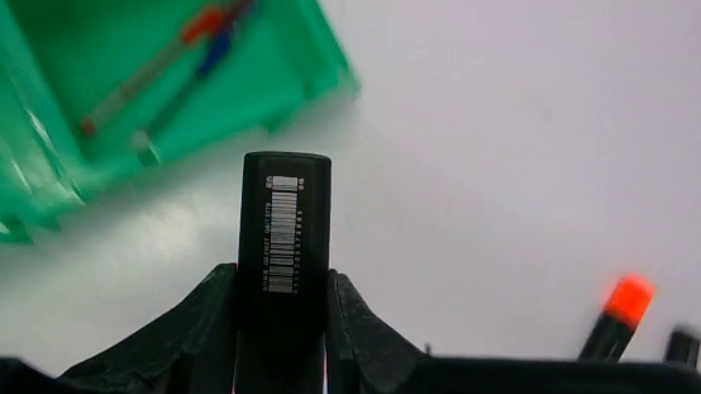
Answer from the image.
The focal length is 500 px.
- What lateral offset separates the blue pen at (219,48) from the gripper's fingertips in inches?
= left by 1.9
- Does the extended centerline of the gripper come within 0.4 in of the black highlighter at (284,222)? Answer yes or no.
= no
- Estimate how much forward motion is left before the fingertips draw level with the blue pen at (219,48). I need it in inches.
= 7.9
